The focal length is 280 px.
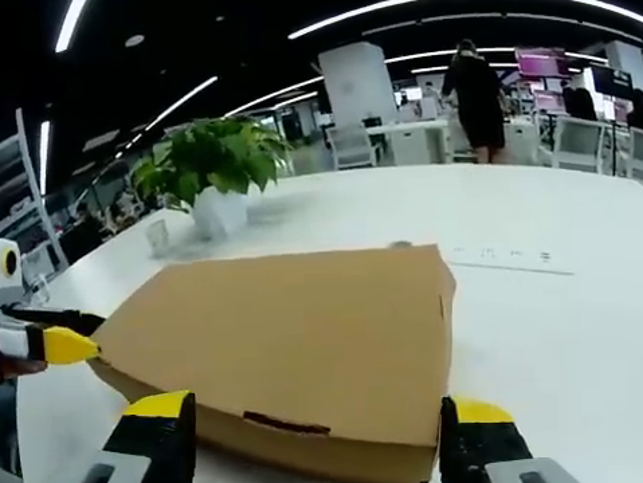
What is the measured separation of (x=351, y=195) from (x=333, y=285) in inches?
23.31

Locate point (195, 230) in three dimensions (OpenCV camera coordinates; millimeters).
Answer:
(-391, -41, 822)

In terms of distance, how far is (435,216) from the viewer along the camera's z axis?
482 millimetres

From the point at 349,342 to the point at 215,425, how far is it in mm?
85

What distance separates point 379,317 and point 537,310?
8.31 inches

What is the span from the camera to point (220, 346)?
14.3 cm

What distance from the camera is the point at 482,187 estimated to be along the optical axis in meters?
0.581

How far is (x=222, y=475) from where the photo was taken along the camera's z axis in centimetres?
14.7

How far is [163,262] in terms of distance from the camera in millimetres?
629

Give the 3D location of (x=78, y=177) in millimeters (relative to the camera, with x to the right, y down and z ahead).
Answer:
(-5111, -1500, 4267)

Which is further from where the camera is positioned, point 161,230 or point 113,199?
point 113,199

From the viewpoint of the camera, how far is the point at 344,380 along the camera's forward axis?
0.344 ft

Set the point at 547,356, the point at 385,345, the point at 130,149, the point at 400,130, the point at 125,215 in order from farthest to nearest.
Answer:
the point at 130,149 → the point at 125,215 → the point at 400,130 → the point at 547,356 → the point at 385,345

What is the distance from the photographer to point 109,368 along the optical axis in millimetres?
153

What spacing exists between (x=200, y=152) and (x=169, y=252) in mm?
294

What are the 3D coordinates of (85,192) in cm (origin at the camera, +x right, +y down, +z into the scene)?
(-488.7, -115.4, 433.5)

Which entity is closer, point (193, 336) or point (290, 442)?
point (290, 442)

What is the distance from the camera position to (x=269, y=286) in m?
0.185

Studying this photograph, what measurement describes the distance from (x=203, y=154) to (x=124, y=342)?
1.577ft

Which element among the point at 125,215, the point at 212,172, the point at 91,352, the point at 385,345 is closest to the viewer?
the point at 385,345

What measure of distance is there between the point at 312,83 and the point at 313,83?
0.028 m

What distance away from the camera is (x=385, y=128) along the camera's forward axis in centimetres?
301.3
